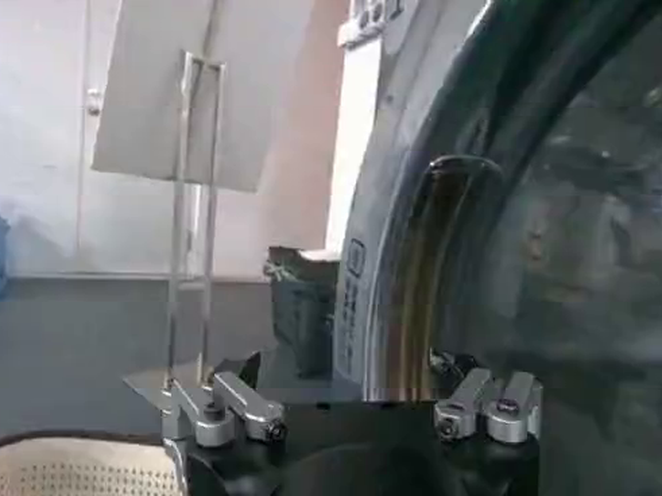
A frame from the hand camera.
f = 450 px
<question>Find the distance between pixel column 227, row 76 and the camera. (Unit: m) Answer in a sentence.</question>
<answer>Its depth is about 1.33 m.</answer>
<question>From this vantage point, how far off is pixel column 192, row 37? (Unit: m) Answer in a sentence.</question>
<answer>It's about 1.25 m away.</answer>
<question>Estimate the distance that separates pixel column 184, row 100 and pixel column 239, row 111. (Unit: m) Tell me briefly.</question>
<answer>0.18 m</answer>
<question>which is nearer, pixel column 239, row 111 or pixel column 347, row 43
Tell me briefly.</question>
<answer>Should be pixel column 239, row 111.</answer>
